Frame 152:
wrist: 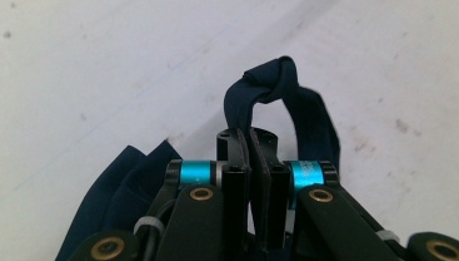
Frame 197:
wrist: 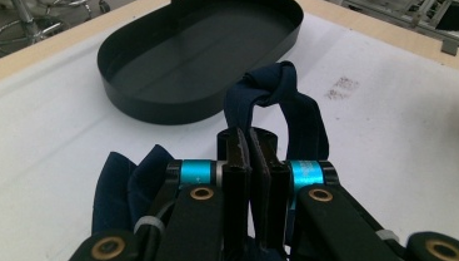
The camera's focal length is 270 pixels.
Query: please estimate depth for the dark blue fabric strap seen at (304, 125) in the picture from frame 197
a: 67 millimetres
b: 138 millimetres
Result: b
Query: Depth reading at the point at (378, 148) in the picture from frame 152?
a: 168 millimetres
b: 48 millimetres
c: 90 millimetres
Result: a
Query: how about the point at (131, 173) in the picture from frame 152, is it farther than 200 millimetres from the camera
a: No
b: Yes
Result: a
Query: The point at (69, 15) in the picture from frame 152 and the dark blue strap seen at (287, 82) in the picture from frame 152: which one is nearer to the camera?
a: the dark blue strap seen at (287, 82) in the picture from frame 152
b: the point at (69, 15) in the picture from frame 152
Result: a
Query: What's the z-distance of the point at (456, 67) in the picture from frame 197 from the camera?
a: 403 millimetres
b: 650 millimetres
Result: a
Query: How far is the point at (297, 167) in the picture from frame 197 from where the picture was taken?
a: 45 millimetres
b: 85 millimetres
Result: b
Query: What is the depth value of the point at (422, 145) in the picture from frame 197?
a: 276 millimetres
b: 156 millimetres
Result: a
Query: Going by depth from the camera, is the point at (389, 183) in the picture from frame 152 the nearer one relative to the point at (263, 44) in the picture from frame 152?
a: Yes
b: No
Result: a
